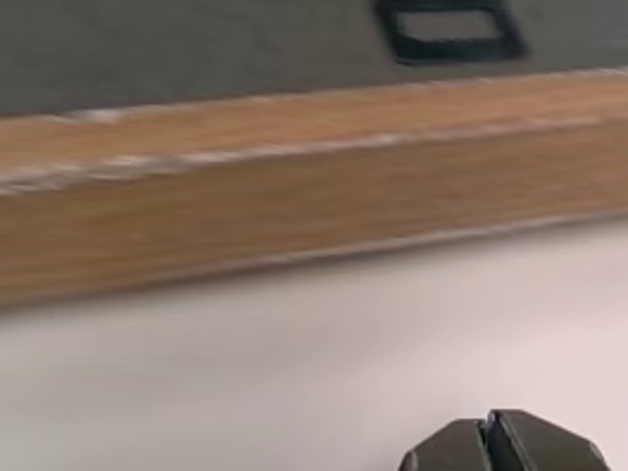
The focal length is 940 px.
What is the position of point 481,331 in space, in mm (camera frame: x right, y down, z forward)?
(22, 13, 123)

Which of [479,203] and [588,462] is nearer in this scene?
[588,462]

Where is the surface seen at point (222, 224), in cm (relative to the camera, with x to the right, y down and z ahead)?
(-1.0, -0.1, 11.3)

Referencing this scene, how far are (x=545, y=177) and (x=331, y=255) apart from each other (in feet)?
0.099

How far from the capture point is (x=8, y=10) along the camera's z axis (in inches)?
4.85

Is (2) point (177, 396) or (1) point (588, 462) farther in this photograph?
(2) point (177, 396)

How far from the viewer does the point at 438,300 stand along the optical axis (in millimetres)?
126

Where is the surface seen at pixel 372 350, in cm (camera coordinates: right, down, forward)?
(0.7, 1.5, 11.9)

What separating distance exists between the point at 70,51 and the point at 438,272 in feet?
0.178

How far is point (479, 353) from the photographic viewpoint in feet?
0.397

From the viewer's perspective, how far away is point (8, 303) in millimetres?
115

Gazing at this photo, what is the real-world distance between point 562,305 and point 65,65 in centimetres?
7.1

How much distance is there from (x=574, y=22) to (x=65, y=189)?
0.252 ft

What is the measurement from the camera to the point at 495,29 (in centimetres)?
13.3

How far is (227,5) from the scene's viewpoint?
12.9 cm

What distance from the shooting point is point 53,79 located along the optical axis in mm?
115

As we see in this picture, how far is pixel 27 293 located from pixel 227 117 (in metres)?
0.031

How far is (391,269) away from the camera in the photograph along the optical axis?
0.128m

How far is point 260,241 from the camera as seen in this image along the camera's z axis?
0.117 meters

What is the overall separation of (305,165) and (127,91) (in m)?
0.023
